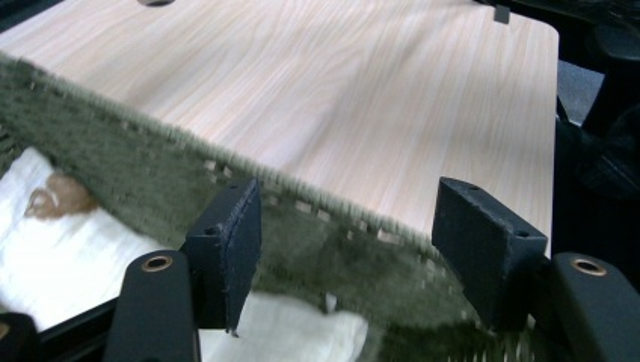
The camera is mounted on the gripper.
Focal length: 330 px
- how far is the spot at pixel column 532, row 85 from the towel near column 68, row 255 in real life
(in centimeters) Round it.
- 50 centimeters
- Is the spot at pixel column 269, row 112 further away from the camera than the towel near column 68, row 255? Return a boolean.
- true
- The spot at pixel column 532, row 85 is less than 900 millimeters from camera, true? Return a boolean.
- true
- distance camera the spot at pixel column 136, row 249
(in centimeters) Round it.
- 24 centimeters
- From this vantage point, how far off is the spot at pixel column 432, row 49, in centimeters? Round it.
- 42 centimeters
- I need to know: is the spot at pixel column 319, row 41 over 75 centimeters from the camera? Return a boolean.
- false
